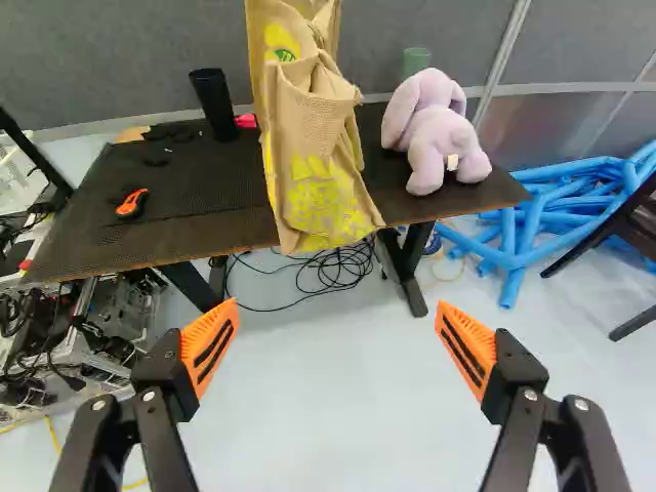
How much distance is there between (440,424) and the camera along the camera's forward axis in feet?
2.69

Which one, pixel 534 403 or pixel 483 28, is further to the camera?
pixel 483 28

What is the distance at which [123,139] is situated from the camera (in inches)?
30.09

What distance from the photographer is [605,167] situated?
1305 millimetres

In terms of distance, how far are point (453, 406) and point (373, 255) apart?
2.322 ft

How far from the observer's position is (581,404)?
3.94 inches

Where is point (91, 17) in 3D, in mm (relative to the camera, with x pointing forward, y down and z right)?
(638, -677, -698)

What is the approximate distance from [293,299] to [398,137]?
796mm

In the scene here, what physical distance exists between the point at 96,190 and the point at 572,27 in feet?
5.29

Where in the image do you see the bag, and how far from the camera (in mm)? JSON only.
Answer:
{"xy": [317, 154], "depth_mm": 278}

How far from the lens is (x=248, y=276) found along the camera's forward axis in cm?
120.8

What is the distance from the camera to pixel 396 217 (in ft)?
1.75

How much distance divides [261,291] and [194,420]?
0.53m

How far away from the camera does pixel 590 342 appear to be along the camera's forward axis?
97.6cm

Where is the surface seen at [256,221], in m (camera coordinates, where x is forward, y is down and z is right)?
(0.523, -0.075, -0.174)

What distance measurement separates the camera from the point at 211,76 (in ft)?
2.04

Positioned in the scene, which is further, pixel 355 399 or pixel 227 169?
pixel 355 399

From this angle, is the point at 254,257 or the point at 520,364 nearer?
the point at 520,364
